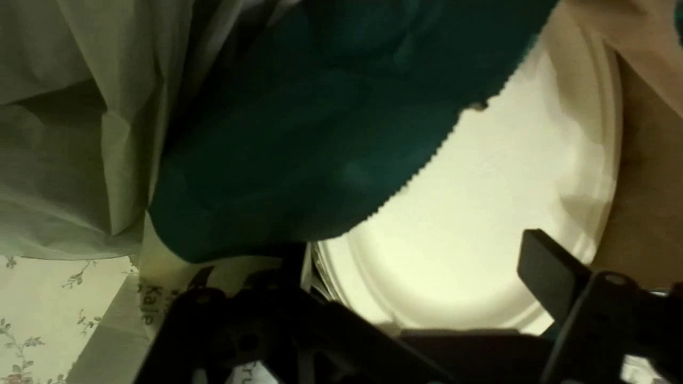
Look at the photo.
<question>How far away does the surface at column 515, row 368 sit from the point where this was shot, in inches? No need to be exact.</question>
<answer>3</answer>
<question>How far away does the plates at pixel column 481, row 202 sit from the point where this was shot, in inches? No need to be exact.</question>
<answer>10</answer>
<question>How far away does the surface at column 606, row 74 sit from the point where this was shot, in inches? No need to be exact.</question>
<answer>11</answer>
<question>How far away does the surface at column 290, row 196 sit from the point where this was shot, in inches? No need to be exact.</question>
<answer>4</answer>
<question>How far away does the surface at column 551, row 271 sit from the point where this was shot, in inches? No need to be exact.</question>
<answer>5</answer>
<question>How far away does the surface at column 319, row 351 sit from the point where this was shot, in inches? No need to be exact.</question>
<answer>4</answer>
